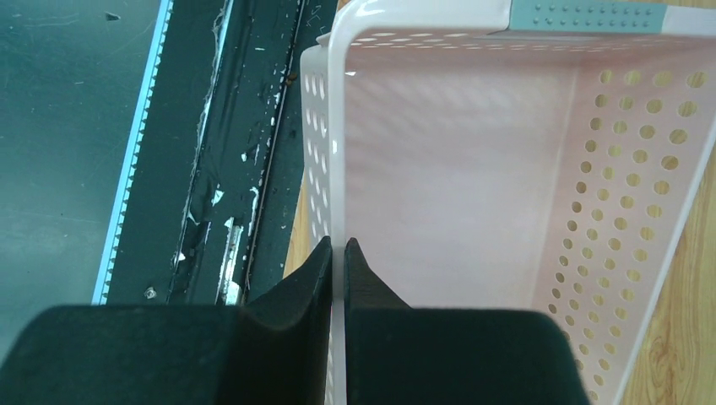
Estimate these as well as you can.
The point at (642, 148) is how far from the point at (200, 172)? [millimeters] No need to be exact. Format: JSON
=> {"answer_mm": 337}
The point at (324, 189) is how far from the point at (658, 167)? [millimeters] No need to be exact. Format: JSON
=> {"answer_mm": 200}
The point at (285, 198) is how far from the point at (631, 224)? [millimeters] No need to be exact. Format: JSON
=> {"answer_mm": 265}
In this picture, how far from the camera is the point at (642, 148)? [millimeters] No need to be exact. Format: JSON
=> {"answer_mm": 214}
Given the point at (658, 167) and the point at (200, 172), return the one closer to the camera. Format: JSON
=> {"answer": "point at (658, 167)"}
Please determine whether the point at (659, 188) is closer to the camera than the point at (324, 189). Format: JSON
=> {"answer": false}
